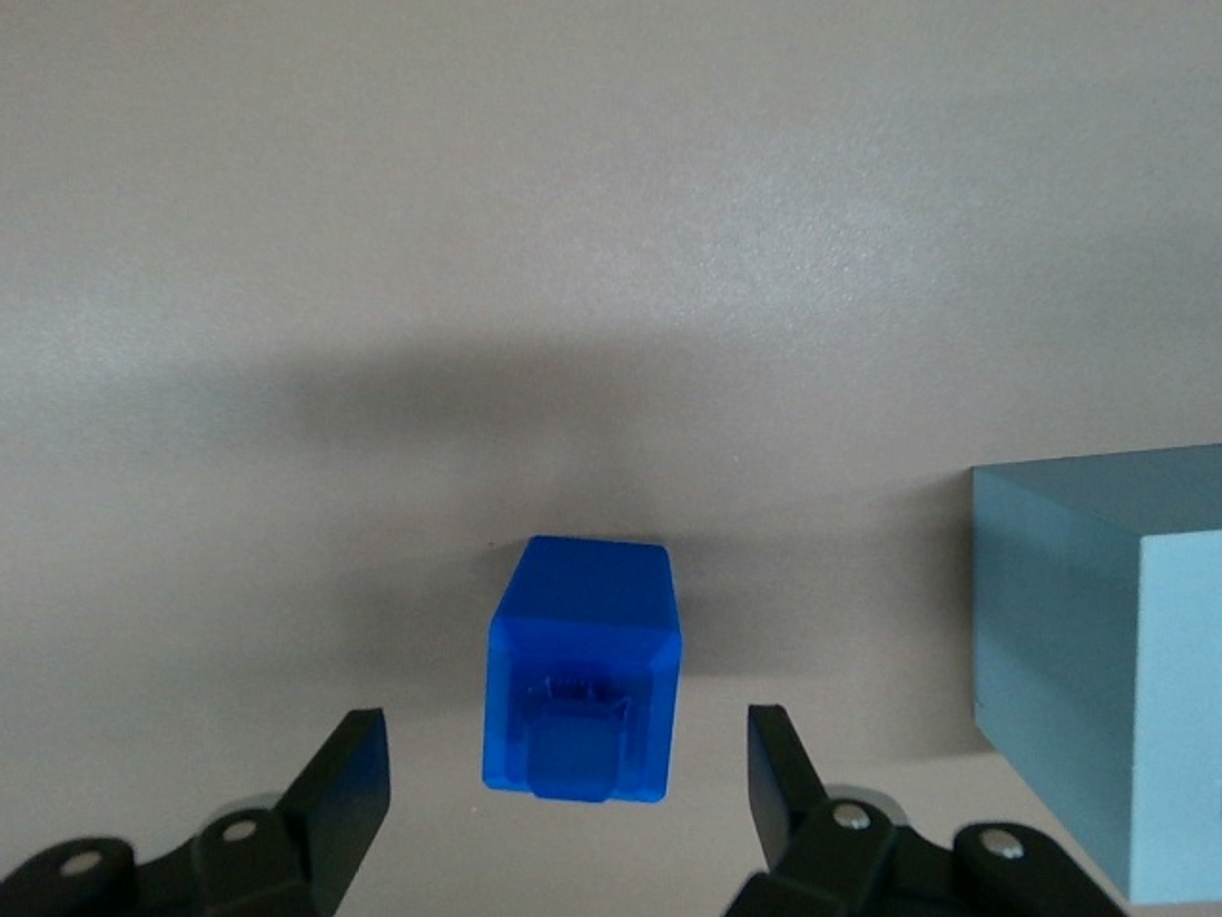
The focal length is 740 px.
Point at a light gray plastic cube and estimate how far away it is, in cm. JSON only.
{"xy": [1110, 658], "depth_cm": 16.9}
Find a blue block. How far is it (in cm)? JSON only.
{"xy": [585, 690], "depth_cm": 17.0}
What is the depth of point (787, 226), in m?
0.22
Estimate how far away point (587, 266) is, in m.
0.22
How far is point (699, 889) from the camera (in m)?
0.26
